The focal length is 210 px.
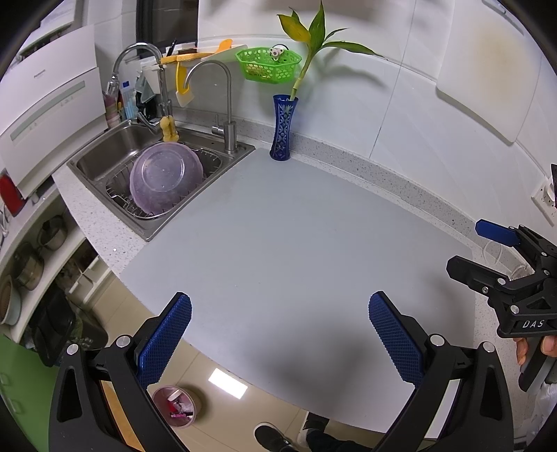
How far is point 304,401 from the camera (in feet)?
0.76

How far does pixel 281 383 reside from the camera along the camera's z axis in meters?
0.24

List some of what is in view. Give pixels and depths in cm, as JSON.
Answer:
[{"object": "bowl", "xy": [165, 183], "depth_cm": 43.2}, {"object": "sink", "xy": [104, 163], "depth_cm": 68.3}, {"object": "countertop", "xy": [296, 236], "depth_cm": 40.3}, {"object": "vase", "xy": [284, 130], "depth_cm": 48.6}]

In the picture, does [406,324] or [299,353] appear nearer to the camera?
[406,324]

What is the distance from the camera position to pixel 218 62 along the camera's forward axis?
13.33 inches

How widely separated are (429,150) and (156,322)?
572mm

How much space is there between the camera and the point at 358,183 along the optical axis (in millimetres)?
531

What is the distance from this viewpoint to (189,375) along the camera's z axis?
845 mm

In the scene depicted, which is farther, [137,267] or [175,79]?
[175,79]

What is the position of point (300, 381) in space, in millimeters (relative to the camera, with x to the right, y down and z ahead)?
(28, 203, 249)

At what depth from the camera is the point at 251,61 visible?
40.4cm

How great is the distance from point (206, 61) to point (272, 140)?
12.43 inches

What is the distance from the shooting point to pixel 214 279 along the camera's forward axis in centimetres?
33.3

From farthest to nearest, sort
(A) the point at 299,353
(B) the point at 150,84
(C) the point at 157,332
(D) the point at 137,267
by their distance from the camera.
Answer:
(B) the point at 150,84 > (D) the point at 137,267 > (A) the point at 299,353 > (C) the point at 157,332

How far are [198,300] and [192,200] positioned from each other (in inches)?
9.01

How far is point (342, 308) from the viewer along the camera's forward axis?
1.062 feet

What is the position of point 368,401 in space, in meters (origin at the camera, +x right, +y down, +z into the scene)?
(0.131, 0.246, 0.229)

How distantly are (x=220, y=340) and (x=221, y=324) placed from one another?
0.03 meters
